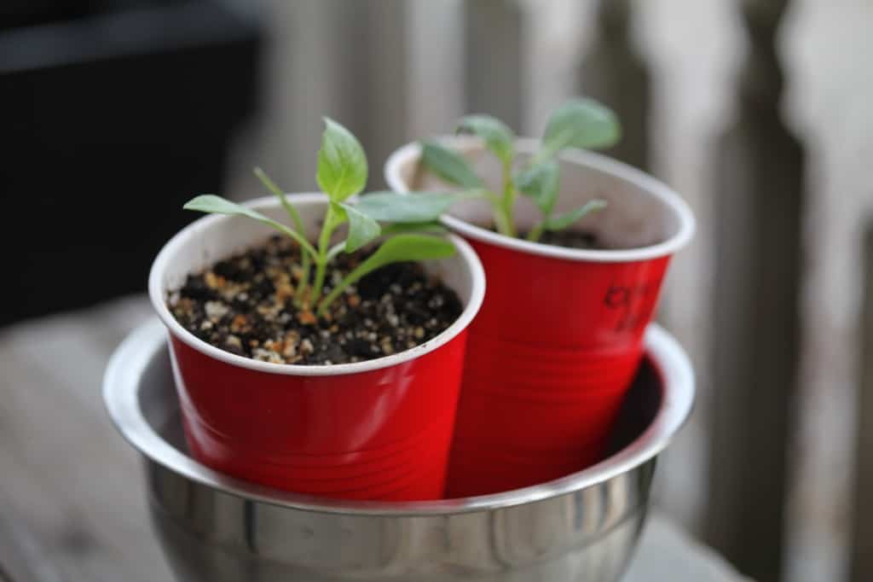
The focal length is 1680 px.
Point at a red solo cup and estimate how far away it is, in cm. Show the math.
Location: (552, 316)
Opposite edges: (516, 485), (589, 153)
Apparent span = √((589 - 516)² + (485 - 153)²) = 340 px
Physical span ≈ 10.9 cm
Distance from the camera = focal length · physical span / apparent span = 1680 · 10.9 / 340 = 53.9 cm
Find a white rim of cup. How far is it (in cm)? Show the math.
Location: (297, 368)
Opposite edges: (148, 289), (473, 316)
Apparent span = √((473 - 148)² + (316 - 289)²) = 326 px
Physical span ≈ 9.4 cm
Distance from the camera = focal length · physical span / apparent span = 1680 · 9.4 / 326 = 48.4 cm
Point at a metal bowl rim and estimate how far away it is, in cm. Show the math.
Location: (204, 475)
Opposite edges: (116, 427), (666, 445)
Apparent span = √((666 - 116)² + (445 - 427)²) = 550 px
Physical span ≈ 16.9 cm
Distance from the camera = focal length · physical span / apparent span = 1680 · 16.9 / 550 = 51.6 cm
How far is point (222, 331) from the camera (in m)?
0.50
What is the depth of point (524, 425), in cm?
54.1
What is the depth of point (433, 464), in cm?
50.9
